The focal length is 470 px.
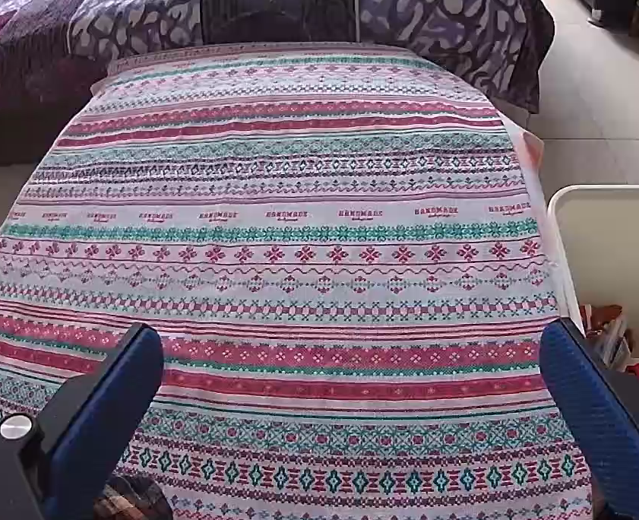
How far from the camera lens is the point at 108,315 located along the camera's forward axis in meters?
0.393

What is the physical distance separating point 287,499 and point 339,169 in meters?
0.317

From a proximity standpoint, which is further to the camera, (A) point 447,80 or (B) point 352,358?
(A) point 447,80

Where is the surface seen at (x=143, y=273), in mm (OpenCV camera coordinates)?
(-164, 16, 418)

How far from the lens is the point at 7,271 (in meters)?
0.436

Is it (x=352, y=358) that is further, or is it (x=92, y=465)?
(x=352, y=358)

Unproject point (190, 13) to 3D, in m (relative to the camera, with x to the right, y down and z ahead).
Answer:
(-0.223, -0.401, 0.679)

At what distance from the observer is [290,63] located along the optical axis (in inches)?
23.86

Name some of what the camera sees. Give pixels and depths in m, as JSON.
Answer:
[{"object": "striped cloth", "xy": [278, 242], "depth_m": 0.424}]

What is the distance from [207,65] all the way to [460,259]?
0.474m

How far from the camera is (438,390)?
0.321 metres

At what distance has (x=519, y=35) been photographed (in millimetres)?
626

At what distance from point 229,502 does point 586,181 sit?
2.612 feet

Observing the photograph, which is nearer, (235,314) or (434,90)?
(235,314)

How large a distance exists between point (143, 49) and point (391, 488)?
76.5 cm

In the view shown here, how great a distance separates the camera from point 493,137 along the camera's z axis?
470 millimetres

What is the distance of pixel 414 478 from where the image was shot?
0.286m

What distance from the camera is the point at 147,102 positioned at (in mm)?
590
